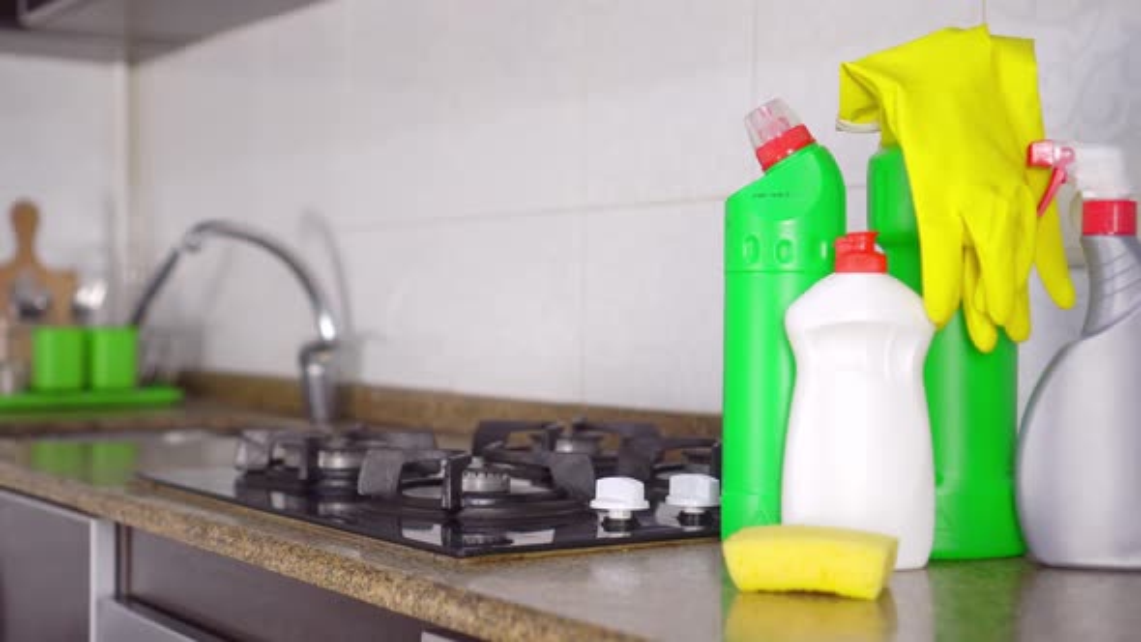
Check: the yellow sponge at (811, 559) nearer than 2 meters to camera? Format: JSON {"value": true}
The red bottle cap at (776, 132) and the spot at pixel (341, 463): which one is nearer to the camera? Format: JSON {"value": "red bottle cap at (776, 132)"}
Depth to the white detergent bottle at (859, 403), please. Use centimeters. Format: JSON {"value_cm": 142.4}
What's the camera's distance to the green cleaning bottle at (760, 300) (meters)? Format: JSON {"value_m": 1.474}
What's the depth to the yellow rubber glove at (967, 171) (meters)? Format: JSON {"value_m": 1.459}
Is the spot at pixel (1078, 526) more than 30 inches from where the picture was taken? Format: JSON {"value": true}
